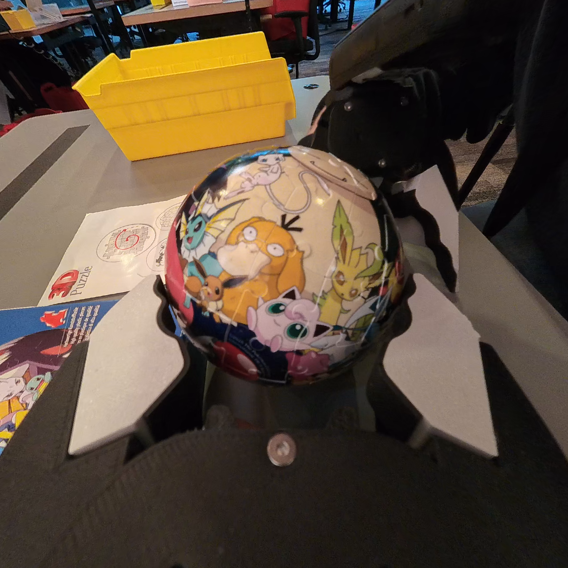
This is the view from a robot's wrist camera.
Distance (the surface at (81, 69), the surface at (52, 156))	384.6 cm
the surface at (14, 376) depth from viewpoint	13.4 cm
the surface at (81, 69) z-depth	281.3 cm
